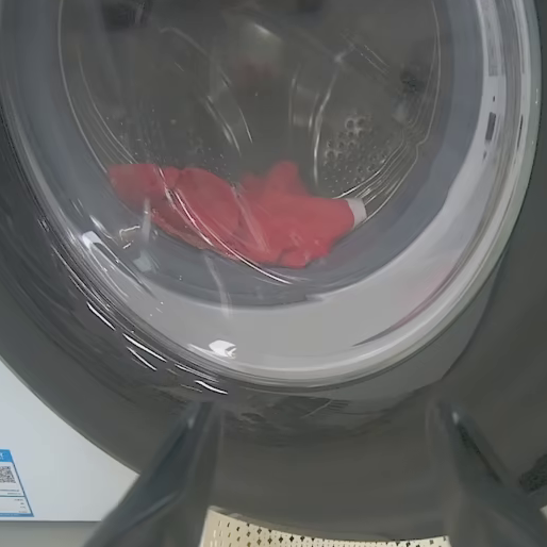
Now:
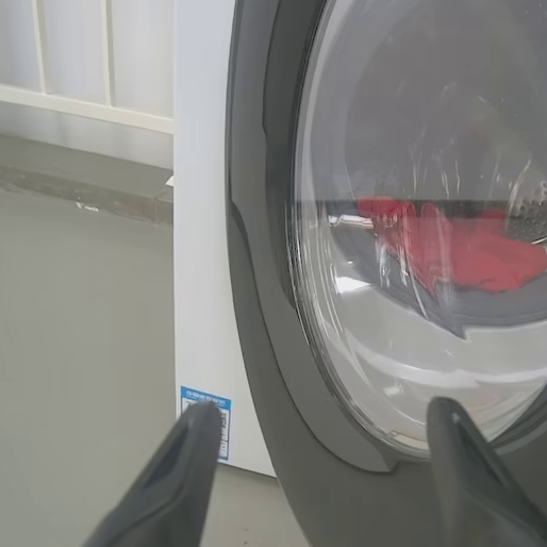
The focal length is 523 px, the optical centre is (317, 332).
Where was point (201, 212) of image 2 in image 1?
out of view
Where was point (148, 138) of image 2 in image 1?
out of view
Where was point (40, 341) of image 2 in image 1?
out of view
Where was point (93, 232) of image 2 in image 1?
out of view
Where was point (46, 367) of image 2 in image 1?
out of view
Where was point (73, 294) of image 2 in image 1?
out of view
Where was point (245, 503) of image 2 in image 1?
out of view
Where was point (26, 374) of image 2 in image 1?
out of view
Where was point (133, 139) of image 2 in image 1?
out of view
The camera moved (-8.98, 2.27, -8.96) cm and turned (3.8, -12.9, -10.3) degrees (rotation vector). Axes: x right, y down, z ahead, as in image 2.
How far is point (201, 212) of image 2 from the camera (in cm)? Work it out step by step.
Same point in image 1: out of view, so can't triangulate
Estimated depth ≈ 50.9 cm
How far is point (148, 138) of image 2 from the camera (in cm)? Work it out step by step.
Same point in image 1: out of view, so can't triangulate
Estimated depth ≈ 131.3 cm
